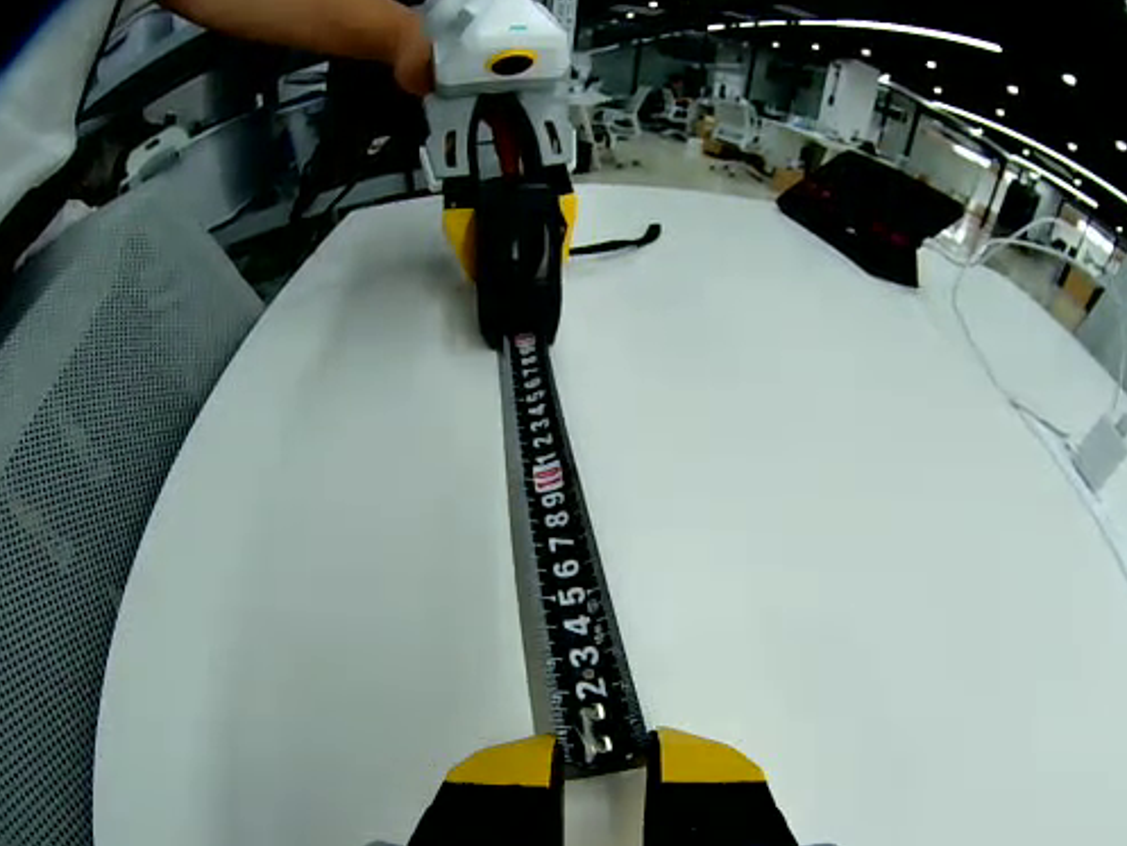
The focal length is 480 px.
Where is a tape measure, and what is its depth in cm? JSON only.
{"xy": [568, 615], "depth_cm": 14.0}
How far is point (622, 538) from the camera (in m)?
0.179
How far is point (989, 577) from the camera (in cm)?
17.9
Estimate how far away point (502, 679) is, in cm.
14.0
